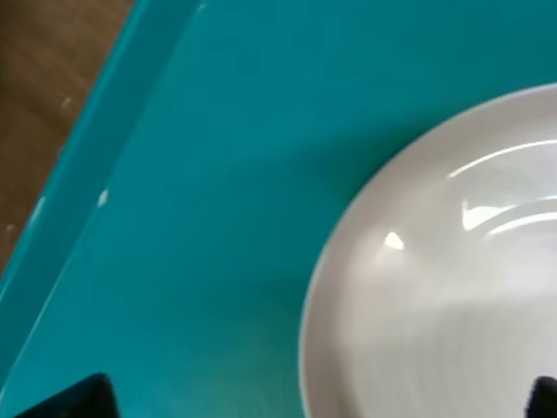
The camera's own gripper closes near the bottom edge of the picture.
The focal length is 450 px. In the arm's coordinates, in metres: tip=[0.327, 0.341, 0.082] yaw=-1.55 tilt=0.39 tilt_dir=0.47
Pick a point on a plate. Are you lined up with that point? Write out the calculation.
Plate: at (547, 250)
Going straight down, the gripper lands at: (357, 308)
Error right in the image ~ 0.067 m
Error up in the image ~ 0.026 m
Image right, in the arm's axes = (cos(yaw), sin(yaw)) = (cos(-1.55), sin(-1.55)) = (0.021, -1.000)
Image up, in the arm's axes = (-sin(yaw), cos(yaw)) = (1.000, 0.021)
Move = error right * image right + error up * image up = 0.067 * (0.021, -1.000) + 0.026 * (1.000, 0.021) = (0.027, -0.066) m
Target = tip + move = (0.327, 0.341) + (0.027, -0.066) = (0.354, 0.275) m
Length of the move = sqrt(0.027**2 + (-0.066)**2) = 0.071 m
Lined up (within 0.02 m)? 0.071 >= 0.02, so no
